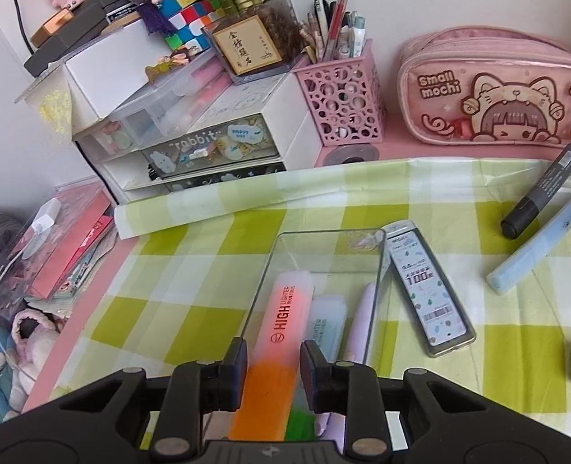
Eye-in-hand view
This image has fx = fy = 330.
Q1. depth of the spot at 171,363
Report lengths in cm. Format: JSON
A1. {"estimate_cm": 23.1}

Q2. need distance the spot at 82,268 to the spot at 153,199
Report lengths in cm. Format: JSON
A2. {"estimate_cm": 32.1}

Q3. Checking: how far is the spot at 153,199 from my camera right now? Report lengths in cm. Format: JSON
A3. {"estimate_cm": 31.9}

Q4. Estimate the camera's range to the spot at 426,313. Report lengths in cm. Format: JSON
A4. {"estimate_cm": 18.6}

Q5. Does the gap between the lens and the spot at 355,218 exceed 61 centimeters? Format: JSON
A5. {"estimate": false}

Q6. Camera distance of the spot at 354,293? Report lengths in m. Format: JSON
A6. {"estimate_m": 0.221}

